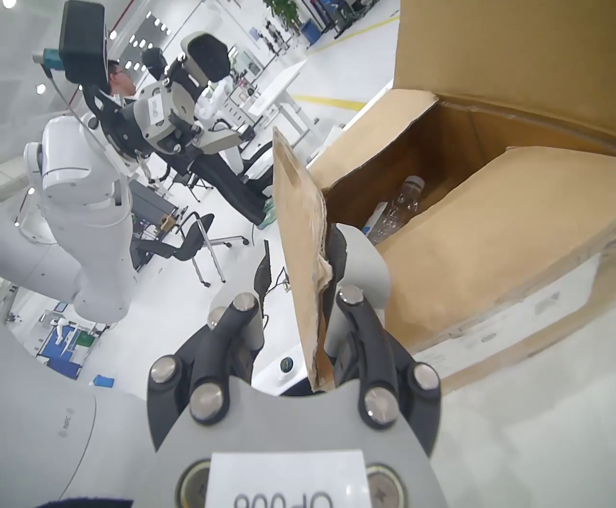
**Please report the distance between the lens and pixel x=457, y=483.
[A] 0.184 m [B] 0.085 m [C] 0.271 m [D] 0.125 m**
[A]

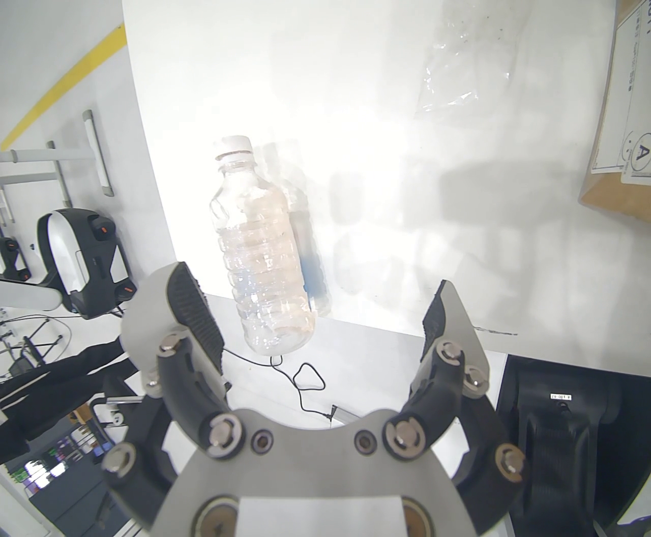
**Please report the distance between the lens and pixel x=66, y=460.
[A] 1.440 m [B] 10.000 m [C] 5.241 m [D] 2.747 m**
[D]

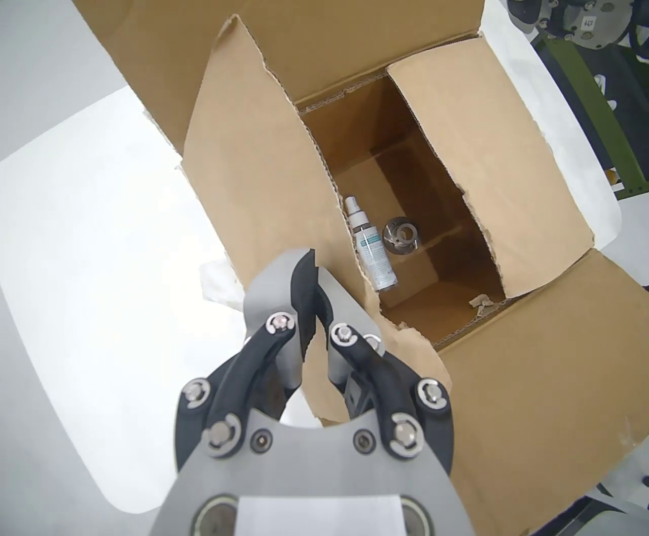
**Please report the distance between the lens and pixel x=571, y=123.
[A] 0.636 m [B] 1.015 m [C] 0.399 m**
[C]

